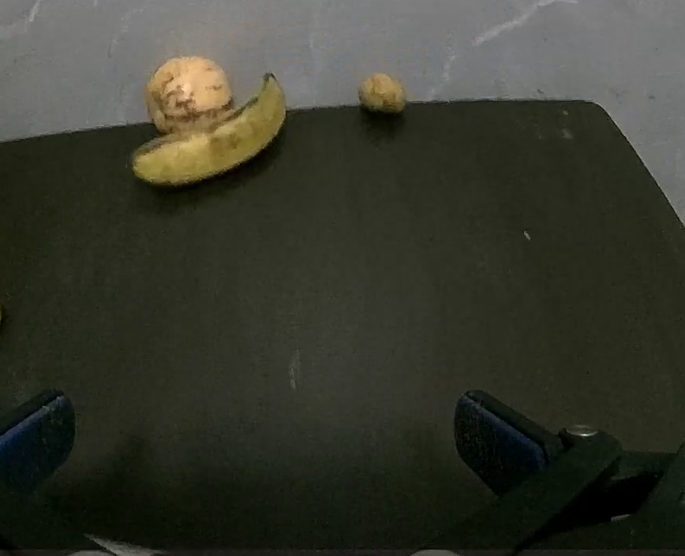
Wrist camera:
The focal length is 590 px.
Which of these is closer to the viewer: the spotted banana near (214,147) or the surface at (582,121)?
the spotted banana near (214,147)
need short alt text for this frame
Wrist-camera view of a dark board with a curved yellow-green fruit and two round tan items near its far edge.
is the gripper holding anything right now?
No, nothing between the fingers.
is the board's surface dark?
Yes, it's dark.
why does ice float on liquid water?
Water expands as it freezes, so ice is less dense than the liquid.
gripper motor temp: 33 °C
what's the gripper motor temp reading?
The gripper motor is reading 33 °C.
